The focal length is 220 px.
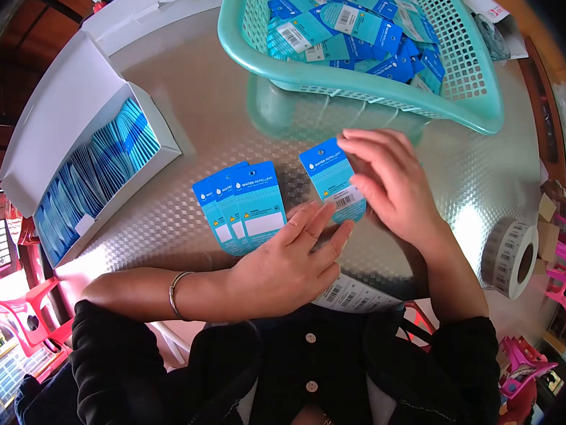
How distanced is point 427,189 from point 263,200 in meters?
0.171

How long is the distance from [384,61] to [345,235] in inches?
7.89

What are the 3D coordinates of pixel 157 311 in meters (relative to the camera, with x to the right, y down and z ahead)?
(-0.130, 0.103, 0.186)

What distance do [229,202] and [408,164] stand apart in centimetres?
18.4

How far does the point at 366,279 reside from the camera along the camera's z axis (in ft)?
0.824

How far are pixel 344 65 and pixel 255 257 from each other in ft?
0.717

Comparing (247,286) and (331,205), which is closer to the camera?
(247,286)

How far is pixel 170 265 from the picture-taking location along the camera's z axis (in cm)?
24.1

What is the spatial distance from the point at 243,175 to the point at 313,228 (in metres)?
0.090

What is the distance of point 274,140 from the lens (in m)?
0.324

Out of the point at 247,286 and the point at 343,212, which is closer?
the point at 247,286

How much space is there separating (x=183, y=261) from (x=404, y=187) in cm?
25.2

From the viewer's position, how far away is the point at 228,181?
0.224 m

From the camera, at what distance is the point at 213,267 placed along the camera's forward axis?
9.64 inches

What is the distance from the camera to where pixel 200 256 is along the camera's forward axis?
9.55 inches

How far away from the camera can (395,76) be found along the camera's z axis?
186mm

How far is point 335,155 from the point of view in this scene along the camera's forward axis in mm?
232

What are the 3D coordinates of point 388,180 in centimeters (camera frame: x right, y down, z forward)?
(9.6, -3.0, 18.4)

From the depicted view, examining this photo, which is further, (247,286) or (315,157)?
(315,157)

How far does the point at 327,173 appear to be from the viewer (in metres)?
0.235

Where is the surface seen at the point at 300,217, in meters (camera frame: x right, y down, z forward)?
(0.017, 0.005, 0.214)
